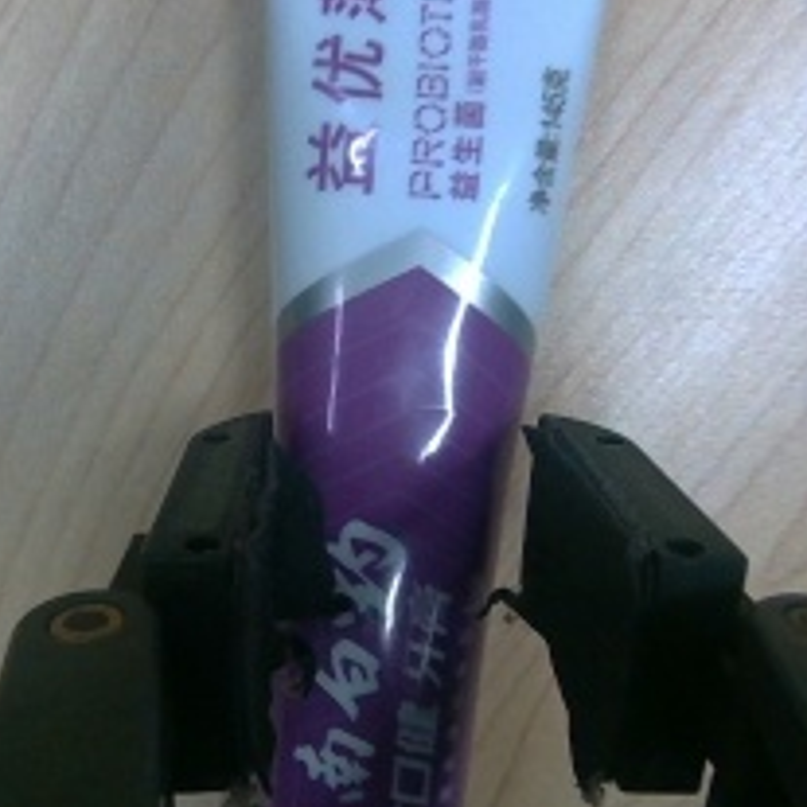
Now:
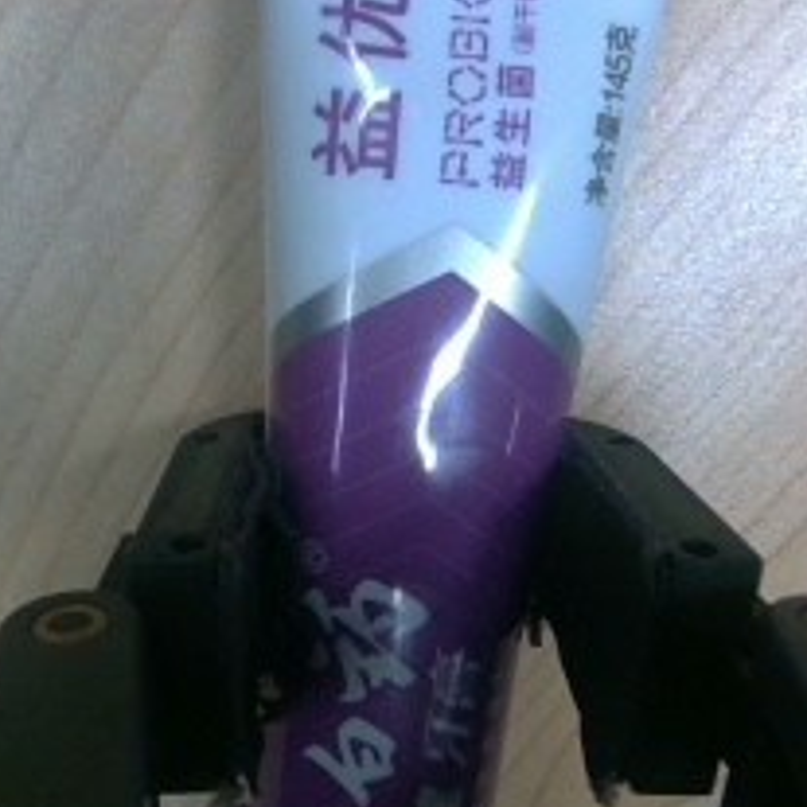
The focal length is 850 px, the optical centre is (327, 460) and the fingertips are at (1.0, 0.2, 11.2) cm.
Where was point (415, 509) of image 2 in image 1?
[395, 461]
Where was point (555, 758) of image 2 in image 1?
[535, 705]
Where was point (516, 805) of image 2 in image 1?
[502, 748]
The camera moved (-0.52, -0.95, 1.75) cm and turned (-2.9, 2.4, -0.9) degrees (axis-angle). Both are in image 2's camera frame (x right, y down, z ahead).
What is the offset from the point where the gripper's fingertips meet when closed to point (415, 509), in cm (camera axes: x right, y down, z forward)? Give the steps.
Match in image 1: (395, 461)
Lens distortion: small
Without the rotation = (395, 461) rotated by (2.9, -2.4, 0.9) degrees = (360, 419)
Disparity in y = 419 - 509 = -90 px
Pixels from centre = 419 - 460 = -41 px
Depth = (focal length × move down - pixels from centre × move ahead) / disparity = (850 × (-0.95) - (-41) × 1.75) / (-90) = (-807.5 - (-71.75)) / (-90) = -735.75 / (-90) = 8.2 cm
Right of the camera = (x - centre x) × depth / focal length = (415 - 327) × 8.2 / 850 = 0.8 cm
Down from the camera = (y - centre y) × depth / focal length = (509 - 460) × 8.2 / 850 = 0.5 cm
Offset = (right, down, depth) - fingertips = (0.8, 0.5, 8.2) - (1.0, 0.2, 11.2) = (-0.2, 0.3, -3.0) cm
Between the fingers? maybe
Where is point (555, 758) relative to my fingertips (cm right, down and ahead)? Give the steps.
Match in image 1: (535, 705)
Lens distortion: small
Without the rotation = (535, 705) rotated by (2.9, -2.4, 0.9) degrees = (492, 660)
Disparity in y = 660 - 758 = -98 px
Pixels from centre = 660 - 460 = 200 px
Depth = (focal length × move down - pixels from centre × move ahead) / disparity = (850 × (-0.95) - 200 × 1.75) / (-98) = (-807.5 - 350) / (-98) = -1157.5 / (-98) = 11.8 cm
Right of the camera = (x - centre x) × depth / focal length = (555 - 327) × 11.8 / 850 = 3.2 cm
Down from the camera = (y - centre y) × depth / focal length = (758 - 460) × 11.8 / 850 = 4.1 cm
Offset = (right, down, depth) - fingertips = (3.2, 4.1, 11.8) - (1.0, 0.2, 11.2) = (2.2, 3.9, 0.6) cm
Between the fingers? no
